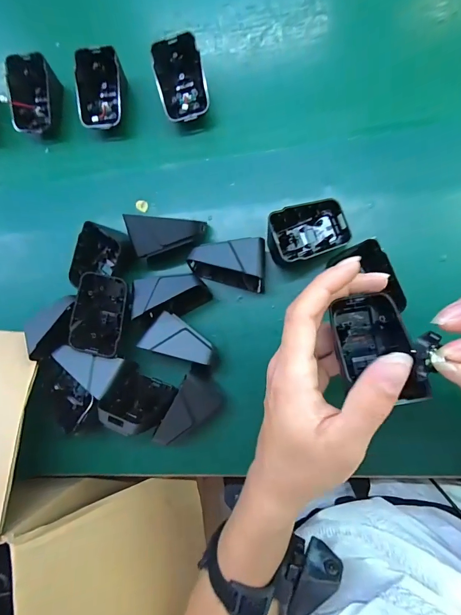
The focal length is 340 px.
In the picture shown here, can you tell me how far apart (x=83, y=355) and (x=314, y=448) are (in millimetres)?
209

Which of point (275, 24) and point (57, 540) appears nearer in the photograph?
point (57, 540)

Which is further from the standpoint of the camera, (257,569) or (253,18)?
(253,18)

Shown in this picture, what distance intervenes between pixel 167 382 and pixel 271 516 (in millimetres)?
148

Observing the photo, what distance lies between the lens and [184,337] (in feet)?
0.936

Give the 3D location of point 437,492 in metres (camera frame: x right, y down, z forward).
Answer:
(0.223, 0.199, 0.361)

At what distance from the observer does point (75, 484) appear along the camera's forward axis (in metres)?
0.341

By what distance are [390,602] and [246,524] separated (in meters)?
0.128

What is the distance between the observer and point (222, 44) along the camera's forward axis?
34.1 cm

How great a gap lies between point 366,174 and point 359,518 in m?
1.022

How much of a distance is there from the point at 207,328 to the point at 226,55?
274 mm

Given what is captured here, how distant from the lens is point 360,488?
0.354 meters

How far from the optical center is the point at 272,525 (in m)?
0.217

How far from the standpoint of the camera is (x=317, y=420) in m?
0.186

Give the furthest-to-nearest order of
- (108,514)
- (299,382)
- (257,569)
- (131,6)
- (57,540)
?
(131,6)
(108,514)
(57,540)
(257,569)
(299,382)

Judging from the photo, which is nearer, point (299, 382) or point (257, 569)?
point (299, 382)

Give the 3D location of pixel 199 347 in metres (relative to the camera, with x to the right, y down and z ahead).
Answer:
(-0.026, 0.033, 0.283)

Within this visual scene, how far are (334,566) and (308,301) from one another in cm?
21.2

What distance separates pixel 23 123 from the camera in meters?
0.352

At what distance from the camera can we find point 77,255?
31.3cm

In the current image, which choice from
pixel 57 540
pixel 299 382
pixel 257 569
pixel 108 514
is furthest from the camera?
pixel 108 514

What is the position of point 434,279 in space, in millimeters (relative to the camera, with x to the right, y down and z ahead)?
(512, -70, 842)

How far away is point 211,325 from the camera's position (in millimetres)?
316
